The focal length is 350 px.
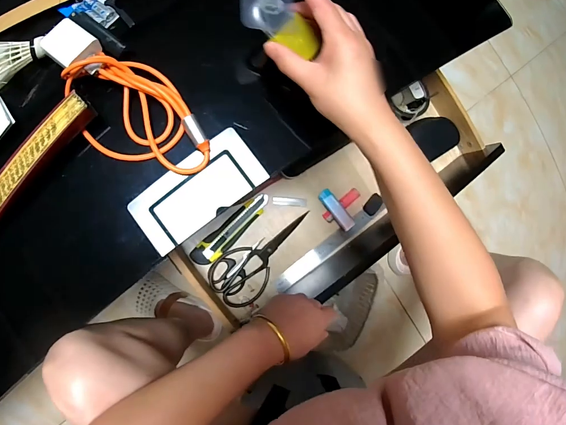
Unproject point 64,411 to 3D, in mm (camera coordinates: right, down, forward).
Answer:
(-213, 187, 245)

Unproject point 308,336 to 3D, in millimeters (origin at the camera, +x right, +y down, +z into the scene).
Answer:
(31, 144, 389)

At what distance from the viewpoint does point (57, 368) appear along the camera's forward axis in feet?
0.824

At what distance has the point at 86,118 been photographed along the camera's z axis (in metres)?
0.297

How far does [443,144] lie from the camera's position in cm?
60.6

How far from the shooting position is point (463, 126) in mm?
589

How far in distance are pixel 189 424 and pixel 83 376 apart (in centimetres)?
10.9

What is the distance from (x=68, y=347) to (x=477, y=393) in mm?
346

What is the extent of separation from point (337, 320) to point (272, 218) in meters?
0.302

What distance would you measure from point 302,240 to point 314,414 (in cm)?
35.1

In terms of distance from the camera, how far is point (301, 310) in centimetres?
40.2

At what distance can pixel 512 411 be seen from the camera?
0.153m

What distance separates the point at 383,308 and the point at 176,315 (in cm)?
49.0

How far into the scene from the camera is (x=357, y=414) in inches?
9.64

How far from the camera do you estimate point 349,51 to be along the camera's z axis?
262 mm

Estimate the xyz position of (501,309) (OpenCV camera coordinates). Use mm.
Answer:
(201, 83, 261)

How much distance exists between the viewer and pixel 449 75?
884 millimetres
